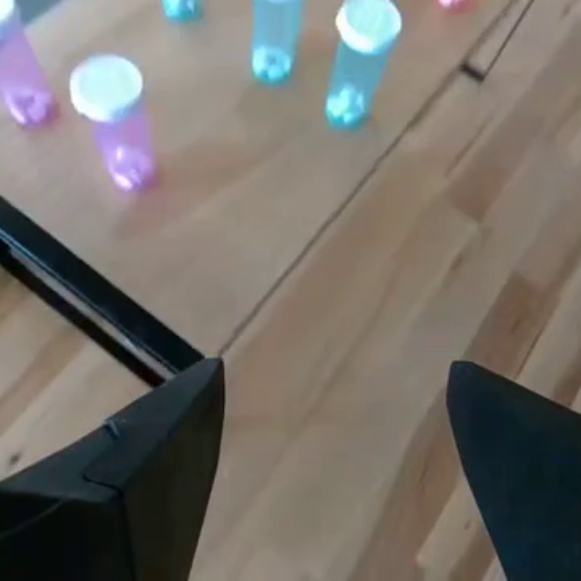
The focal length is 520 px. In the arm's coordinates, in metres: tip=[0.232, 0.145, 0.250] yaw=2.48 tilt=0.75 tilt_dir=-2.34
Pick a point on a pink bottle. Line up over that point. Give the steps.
Pink bottle: at (107, 75)
Where the gripper would land: (277, 473)
Gap right in the picture ≈ -0.079 m
Gap up in the picture ≈ 0.130 m
Picture right, in the arm's axes = (cos(yaw), sin(yaw)) = (cos(2.48), sin(2.48)) = (-0.789, 0.614)
Picture up, in the arm's axes = (-sin(yaw), cos(yaw)) = (-0.614, -0.789)
Move = gap right · picture right + gap up · picture up = -0.079 · (-0.789, 0.614) + 0.130 · (-0.614, -0.789) = (-0.017, -0.151) m
Target = tip + move = (0.232, 0.145) + (-0.017, -0.151) = (0.215, -0.006) m
Length of the move = √((-0.017)² + (-0.151)²) = 0.152 m
Lined up to begin with (within 0.02 m)? 0.152 ≥ 0.02, so no
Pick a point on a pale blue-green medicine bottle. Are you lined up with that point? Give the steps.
Pale blue-green medicine bottle: at (268, 33)
Where the gripper would land: (277, 473)
Gap right in the picture ≈ -0.018 m
Gap up in the picture ≈ 0.191 m
Picture right, in the arm's axes = (cos(yaw), sin(yaw)) = (cos(2.48), sin(2.48)) = (-0.789, 0.614)
Picture up, in the arm's axes = (-sin(yaw), cos(yaw)) = (-0.614, -0.789)
Move = gap right · picture right + gap up · picture up = -0.018 · (-0.789, 0.614) + 0.191 · (-0.614, -0.789) = (-0.103, -0.162) m
Target = tip + move = (0.232, 0.145) + (-0.103, -0.162) = (0.129, -0.017) m
Length of the move = √((-0.103)² + (-0.162)²) = 0.192 m
Lined up (within 0.02 m)? 0.192 ≥ 0.02, so no
